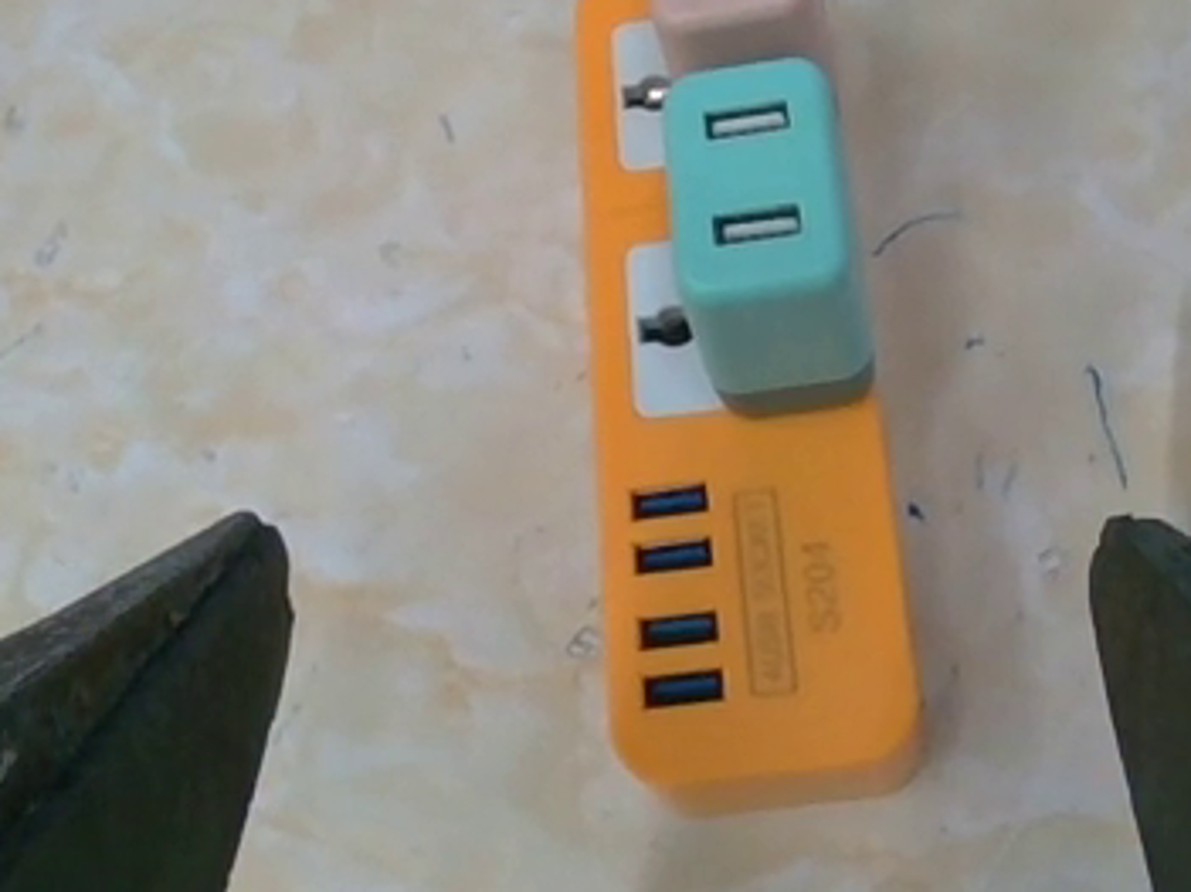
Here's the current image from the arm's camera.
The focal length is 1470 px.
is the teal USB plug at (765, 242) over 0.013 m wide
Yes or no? yes
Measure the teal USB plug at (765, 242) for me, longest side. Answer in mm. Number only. 54
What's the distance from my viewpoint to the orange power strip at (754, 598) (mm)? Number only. 234
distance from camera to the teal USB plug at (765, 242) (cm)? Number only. 20.8
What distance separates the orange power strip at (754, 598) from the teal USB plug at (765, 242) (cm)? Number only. 6.0
